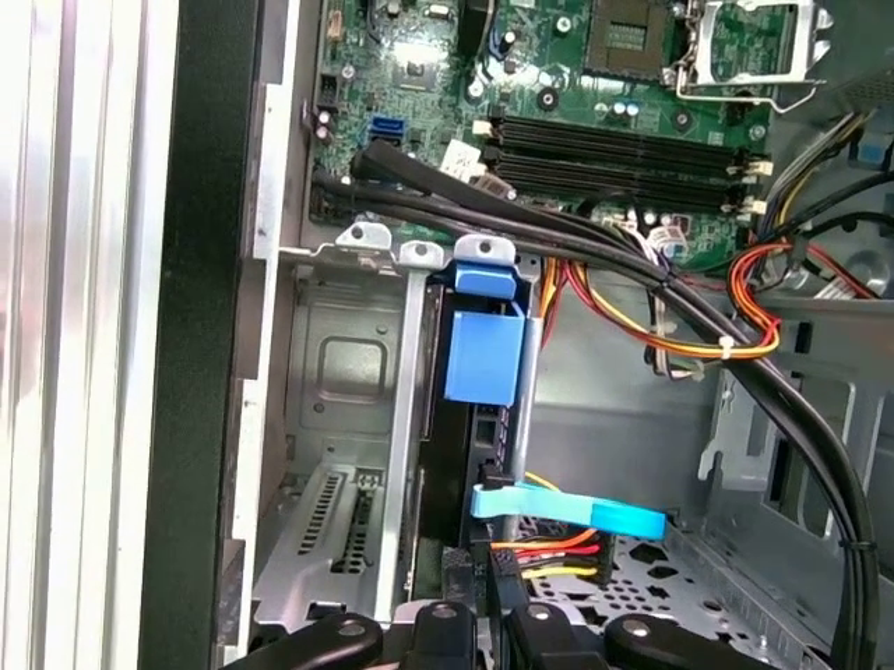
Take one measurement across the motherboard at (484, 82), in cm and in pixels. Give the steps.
Actual size ≈ 24.3 cm
Edges: (319, 39), (764, 155)
Size in the image = √((764 − 319)² + (155 − 39)²) = 460 px
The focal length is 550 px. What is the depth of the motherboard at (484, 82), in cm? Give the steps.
Distance from the camera = focal length × actual size / size in the image = 550 × 24.3 / 460 = 29.1 cm
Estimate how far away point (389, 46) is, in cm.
28.3
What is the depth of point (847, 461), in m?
0.205
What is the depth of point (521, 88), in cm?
29.0
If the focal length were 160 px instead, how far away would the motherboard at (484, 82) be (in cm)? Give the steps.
Distance from the camera = focal length × actual size / size in the image = 160 × 24.3 / 460 = 8.5 cm
